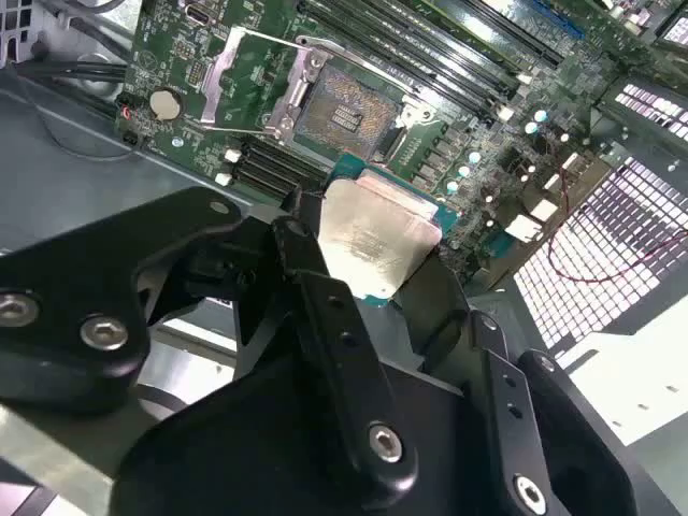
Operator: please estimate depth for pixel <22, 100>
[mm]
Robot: 285
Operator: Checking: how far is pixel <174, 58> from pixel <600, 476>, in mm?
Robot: 304
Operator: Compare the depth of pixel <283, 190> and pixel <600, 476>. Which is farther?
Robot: pixel <283, 190>
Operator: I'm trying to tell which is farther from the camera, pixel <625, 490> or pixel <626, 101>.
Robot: pixel <626, 101>
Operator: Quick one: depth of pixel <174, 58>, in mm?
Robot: 276
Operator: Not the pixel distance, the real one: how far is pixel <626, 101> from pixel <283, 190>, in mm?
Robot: 236
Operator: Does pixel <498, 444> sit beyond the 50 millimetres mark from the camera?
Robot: yep
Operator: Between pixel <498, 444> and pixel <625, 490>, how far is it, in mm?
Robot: 30
